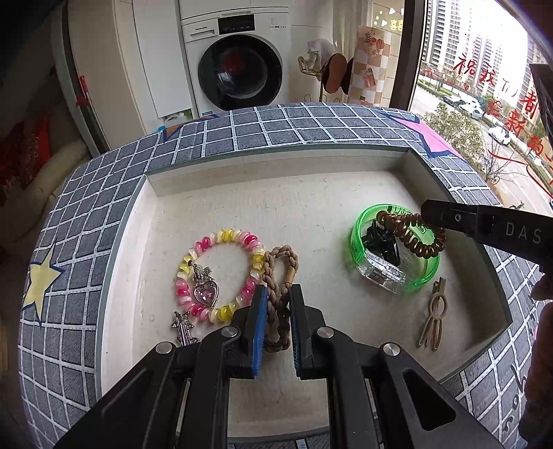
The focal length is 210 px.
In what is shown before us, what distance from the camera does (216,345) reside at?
66 mm

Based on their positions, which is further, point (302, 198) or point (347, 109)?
point (347, 109)

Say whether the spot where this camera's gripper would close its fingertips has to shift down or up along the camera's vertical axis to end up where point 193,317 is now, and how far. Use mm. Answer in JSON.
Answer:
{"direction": "down", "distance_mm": 19}

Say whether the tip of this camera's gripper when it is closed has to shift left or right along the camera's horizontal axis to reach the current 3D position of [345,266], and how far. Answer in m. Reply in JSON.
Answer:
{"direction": "right", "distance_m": 0.048}

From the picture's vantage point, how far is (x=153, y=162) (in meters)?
0.248

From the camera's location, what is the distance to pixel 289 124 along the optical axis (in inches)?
11.20

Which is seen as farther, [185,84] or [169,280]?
[185,84]

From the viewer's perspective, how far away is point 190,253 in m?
0.147

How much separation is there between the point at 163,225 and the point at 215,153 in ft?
0.391

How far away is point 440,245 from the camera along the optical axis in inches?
4.89

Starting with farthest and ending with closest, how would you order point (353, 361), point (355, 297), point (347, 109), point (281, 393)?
point (347, 109)
point (355, 297)
point (281, 393)
point (353, 361)

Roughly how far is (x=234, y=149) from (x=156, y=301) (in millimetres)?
196

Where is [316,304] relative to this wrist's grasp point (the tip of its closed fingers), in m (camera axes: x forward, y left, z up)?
(0.001, -0.024, -0.009)

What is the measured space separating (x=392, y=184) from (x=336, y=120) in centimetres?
16.4

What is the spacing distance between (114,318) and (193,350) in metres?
0.089

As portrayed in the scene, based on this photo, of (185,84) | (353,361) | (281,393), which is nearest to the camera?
(353,361)

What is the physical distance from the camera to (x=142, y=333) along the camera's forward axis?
4.71 inches

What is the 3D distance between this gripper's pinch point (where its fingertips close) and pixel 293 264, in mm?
22

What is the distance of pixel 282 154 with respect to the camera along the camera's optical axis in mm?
187

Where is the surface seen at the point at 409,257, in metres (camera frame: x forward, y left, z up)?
(0.145, -0.102, -0.016)

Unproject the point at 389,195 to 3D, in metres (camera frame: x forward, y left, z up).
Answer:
(0.190, -0.110, 0.040)

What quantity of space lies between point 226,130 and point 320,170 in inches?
6.64

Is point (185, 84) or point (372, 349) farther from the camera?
point (185, 84)

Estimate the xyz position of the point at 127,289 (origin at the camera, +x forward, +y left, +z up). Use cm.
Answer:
(12.8, 11.5, -4.1)

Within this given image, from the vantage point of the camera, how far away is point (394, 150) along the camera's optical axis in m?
0.195

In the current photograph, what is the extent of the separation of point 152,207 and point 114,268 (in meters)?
0.082

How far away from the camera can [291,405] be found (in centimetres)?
9.5
